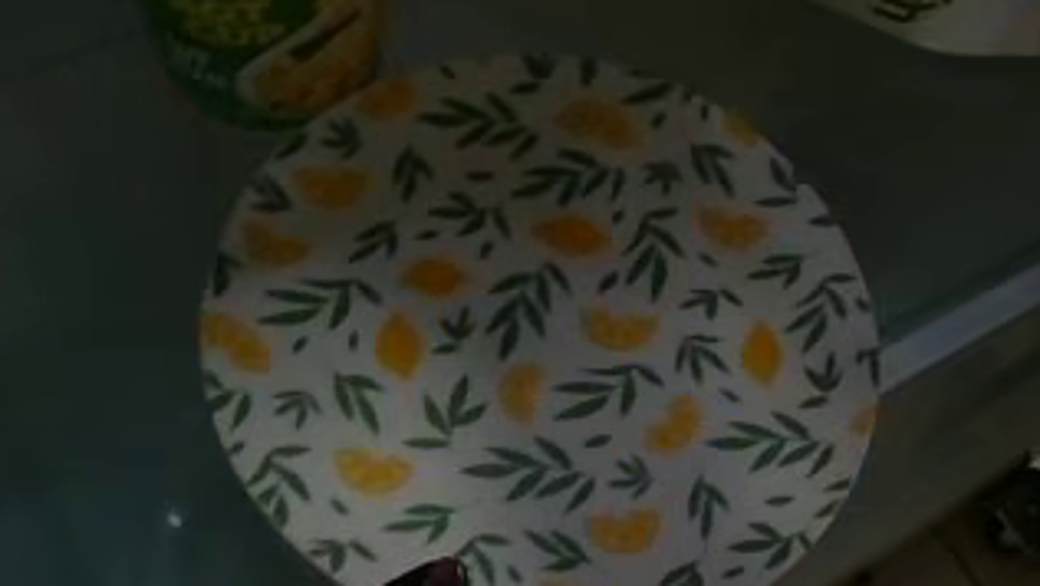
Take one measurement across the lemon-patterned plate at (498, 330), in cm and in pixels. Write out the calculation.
Actual size ≈ 13.6 cm
Edge pixels: (230, 219), (850, 476)
Size in the image = √((850 − 230)² + (476 − 219)²) = 671 px
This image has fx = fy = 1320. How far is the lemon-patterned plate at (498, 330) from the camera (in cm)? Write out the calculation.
Distance = focal length × actual size ÷ size in the image = 1320 × 13.6 ÷ 671 = 26.8 cm
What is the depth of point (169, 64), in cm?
26.7
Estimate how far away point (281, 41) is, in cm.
24.8
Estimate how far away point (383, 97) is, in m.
0.279
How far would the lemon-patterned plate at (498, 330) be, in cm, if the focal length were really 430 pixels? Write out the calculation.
Distance = focal length × actual size ÷ size in the image = 430 × 13.6 ÷ 671 = 8.7 cm
